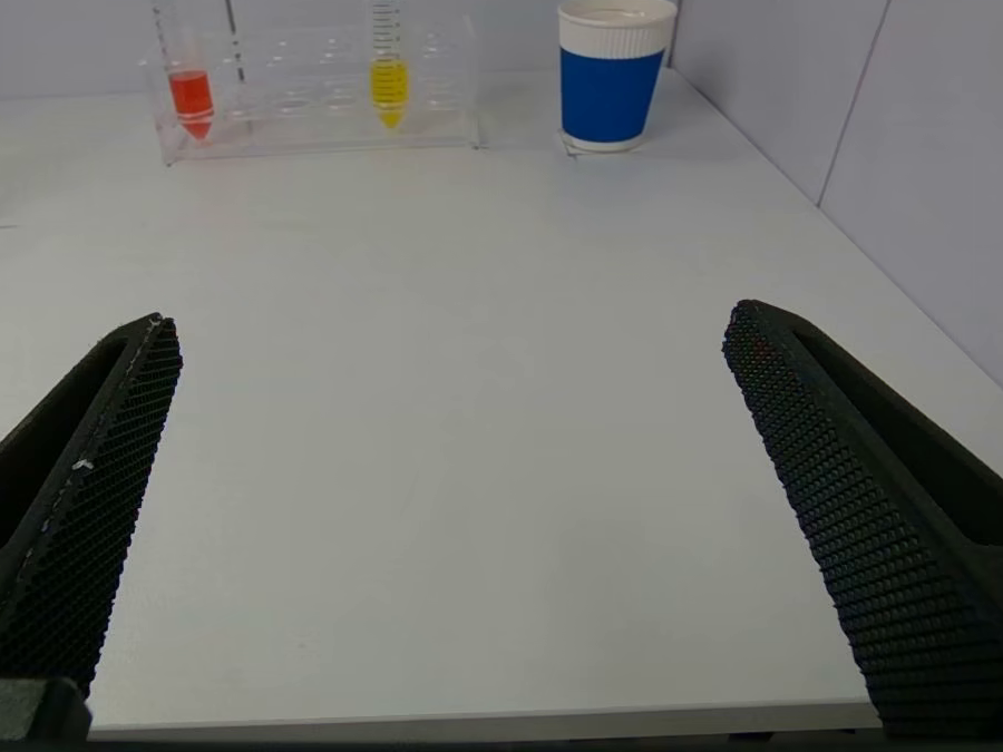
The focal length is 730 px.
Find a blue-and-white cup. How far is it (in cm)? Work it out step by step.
Pixel: (616, 26)
Endpoints: (561, 72), (658, 72)
Span in the image = 658 - 561 = 97 px
Physical span ~ 6.4 cm
Distance from the camera = focal length * physical span / span in the image = 730 * 6.4 / 97 = 48.2 cm
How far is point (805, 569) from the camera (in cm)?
24.8
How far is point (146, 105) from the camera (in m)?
0.65
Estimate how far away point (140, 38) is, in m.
0.65
